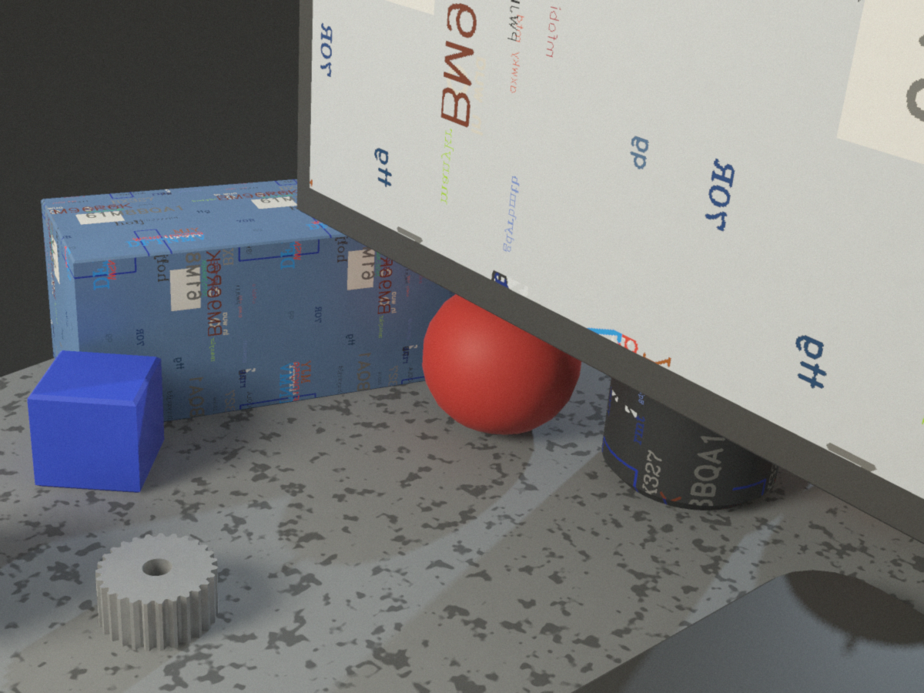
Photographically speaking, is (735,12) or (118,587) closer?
(735,12)

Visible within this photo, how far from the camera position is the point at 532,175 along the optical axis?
0.362m

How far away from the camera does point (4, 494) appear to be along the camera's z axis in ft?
1.442

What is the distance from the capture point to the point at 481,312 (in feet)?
1.563

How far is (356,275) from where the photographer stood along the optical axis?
50.3 centimetres

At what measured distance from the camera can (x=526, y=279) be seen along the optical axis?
37.4 cm

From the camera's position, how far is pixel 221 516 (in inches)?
17.20

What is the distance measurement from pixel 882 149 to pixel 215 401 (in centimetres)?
30.4

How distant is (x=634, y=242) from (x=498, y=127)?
0.060 m

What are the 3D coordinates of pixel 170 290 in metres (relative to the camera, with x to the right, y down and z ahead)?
(-0.111, -0.021, 0.470)

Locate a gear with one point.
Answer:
[157, 591]

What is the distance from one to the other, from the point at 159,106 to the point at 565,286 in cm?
363.5

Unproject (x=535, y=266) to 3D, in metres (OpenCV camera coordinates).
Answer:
(0.022, -0.024, 0.370)

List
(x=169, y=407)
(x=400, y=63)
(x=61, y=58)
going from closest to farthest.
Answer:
(x=400, y=63), (x=169, y=407), (x=61, y=58)

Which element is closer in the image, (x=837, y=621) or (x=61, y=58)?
(x=837, y=621)

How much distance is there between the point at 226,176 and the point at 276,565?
9.594 feet

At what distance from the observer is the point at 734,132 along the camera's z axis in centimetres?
30.3

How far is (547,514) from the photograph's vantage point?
45.3 cm
